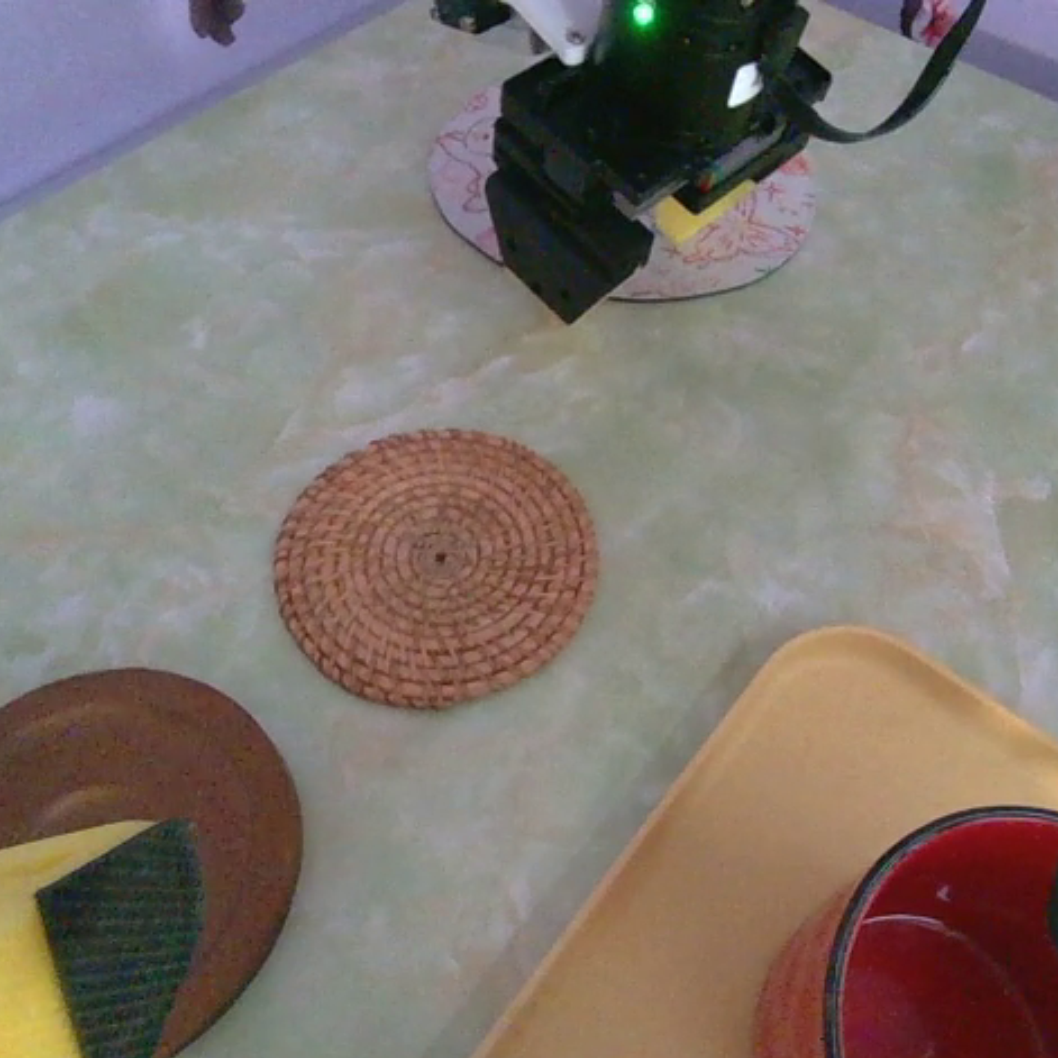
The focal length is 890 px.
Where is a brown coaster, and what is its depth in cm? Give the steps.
Location: (434, 571)
Endpoints: (275, 569), (596, 569)
Size in pixels = 596 - 275 = 321 px
Actual size ≈ 10.6 cm
Distance = focal length * actual size / size in pixels = 890 * 10.6 / 321 = 29.4 cm
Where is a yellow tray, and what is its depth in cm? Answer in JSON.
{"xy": [852, 742], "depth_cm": 27.3}
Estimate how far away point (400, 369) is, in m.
0.35
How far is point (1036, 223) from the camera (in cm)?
42.5
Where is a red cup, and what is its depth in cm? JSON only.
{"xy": [922, 976], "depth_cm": 23.3}
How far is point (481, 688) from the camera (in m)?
0.27
